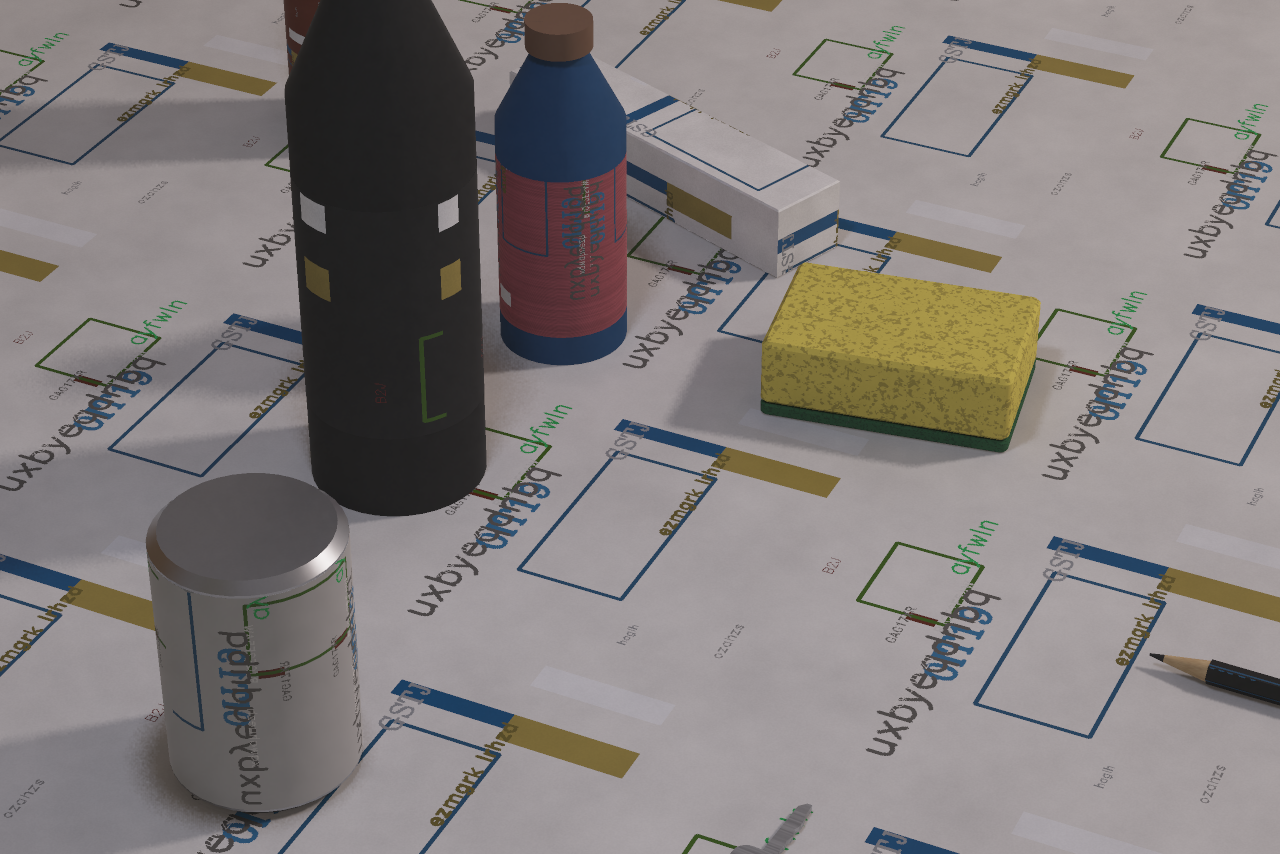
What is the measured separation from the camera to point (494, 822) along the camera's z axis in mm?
1185

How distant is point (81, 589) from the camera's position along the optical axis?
1.302 m

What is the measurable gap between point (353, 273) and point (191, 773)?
0.219 m

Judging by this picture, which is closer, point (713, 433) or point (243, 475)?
point (243, 475)

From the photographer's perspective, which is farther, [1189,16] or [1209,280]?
[1189,16]

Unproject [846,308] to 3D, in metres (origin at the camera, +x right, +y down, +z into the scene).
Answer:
(0.092, -0.053, 1.408)

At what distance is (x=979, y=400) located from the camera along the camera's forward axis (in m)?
1.369

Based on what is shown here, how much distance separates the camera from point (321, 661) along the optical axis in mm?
1157

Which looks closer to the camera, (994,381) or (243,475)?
(243,475)

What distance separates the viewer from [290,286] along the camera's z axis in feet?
4.903

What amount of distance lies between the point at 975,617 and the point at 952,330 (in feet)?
0.526

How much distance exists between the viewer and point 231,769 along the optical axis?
1173mm

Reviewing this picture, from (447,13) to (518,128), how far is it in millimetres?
360

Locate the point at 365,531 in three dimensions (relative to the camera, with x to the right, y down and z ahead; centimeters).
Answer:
(-11.6, 4.4, 133.5)

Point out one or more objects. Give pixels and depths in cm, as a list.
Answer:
- bottle (561, 197): 138.9 cm
- can (256, 641): 113.8 cm

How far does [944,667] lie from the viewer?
49.63 inches

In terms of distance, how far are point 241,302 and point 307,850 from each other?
38.3cm

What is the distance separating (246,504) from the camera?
3.820 feet
